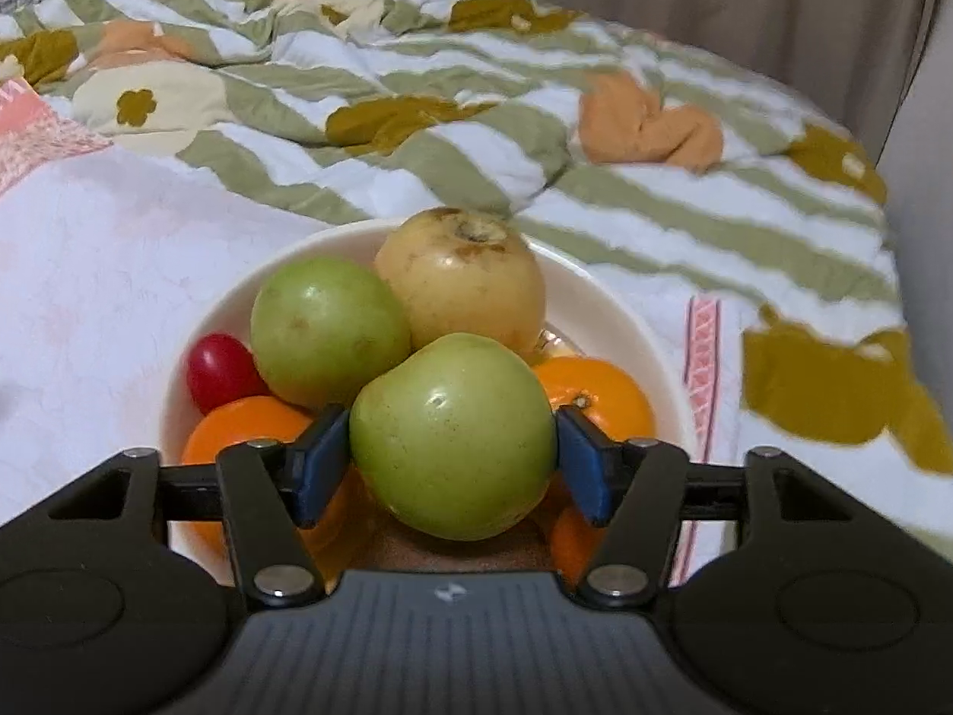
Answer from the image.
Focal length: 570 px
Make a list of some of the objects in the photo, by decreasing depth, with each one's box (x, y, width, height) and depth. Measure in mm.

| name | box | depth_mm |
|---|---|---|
| white bowl | [159, 219, 538, 243] | 244 |
| red cherry tomato | [185, 332, 85, 83] | 195 |
| orange tangerine | [533, 356, 122, 146] | 179 |
| orange tangerine | [182, 396, 175, 162] | 172 |
| orange tangerine | [549, 505, 56, 81] | 141 |

